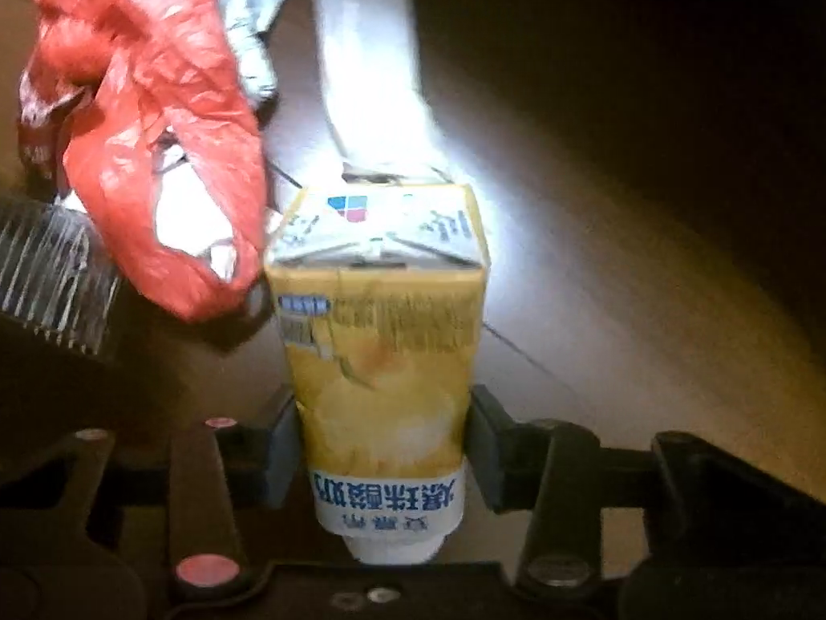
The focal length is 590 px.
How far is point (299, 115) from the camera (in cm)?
25.8
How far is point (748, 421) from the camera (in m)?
0.239
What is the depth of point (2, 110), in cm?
26.4
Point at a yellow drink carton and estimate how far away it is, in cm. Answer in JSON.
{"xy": [378, 272], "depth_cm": 9.7}
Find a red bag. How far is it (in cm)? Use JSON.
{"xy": [133, 58], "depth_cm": 21.7}
